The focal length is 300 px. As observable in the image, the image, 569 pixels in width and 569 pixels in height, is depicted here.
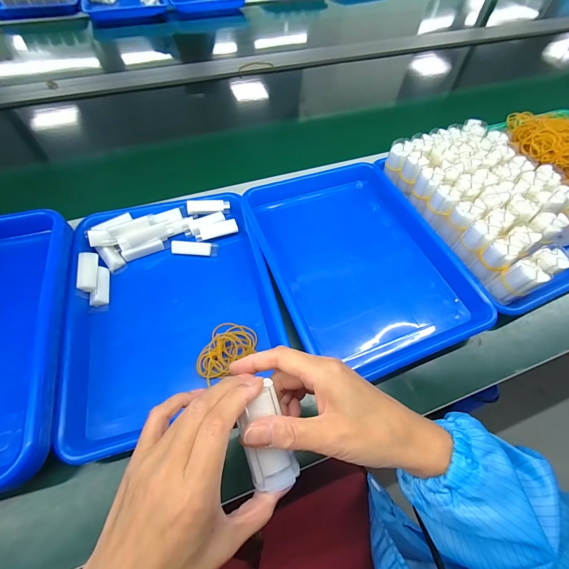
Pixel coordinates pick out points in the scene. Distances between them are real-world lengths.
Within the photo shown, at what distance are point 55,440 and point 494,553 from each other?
1.233 ft

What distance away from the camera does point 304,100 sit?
99.02 inches

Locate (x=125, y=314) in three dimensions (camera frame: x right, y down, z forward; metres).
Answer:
(-0.206, 0.038, 0.390)

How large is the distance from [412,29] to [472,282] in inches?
90.43

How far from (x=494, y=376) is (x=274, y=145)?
250.9cm

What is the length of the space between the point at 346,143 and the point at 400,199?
2.47 m

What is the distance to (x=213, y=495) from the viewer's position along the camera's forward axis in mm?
176

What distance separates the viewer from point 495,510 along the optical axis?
19.3 centimetres

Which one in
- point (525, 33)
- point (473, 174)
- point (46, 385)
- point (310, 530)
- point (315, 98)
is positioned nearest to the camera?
point (46, 385)

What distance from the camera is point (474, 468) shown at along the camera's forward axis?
0.659ft

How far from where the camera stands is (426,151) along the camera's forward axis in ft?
1.56

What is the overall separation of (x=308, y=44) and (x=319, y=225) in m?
2.19

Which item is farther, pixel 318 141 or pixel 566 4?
pixel 318 141

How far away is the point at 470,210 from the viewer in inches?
16.00

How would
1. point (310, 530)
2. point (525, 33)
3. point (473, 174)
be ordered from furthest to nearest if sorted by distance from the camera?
point (525, 33) → point (473, 174) → point (310, 530)

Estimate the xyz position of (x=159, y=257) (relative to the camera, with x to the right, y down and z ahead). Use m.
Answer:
(-0.180, -0.040, 0.436)

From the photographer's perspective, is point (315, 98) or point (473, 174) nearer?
point (473, 174)

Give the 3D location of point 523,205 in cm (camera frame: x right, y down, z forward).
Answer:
(33.2, -11.0, 41.4)

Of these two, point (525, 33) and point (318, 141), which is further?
point (318, 141)

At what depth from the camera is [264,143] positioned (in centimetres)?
245.0

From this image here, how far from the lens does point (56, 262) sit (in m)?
0.37

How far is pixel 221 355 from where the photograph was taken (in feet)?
1.16

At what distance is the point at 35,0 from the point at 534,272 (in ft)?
4.34
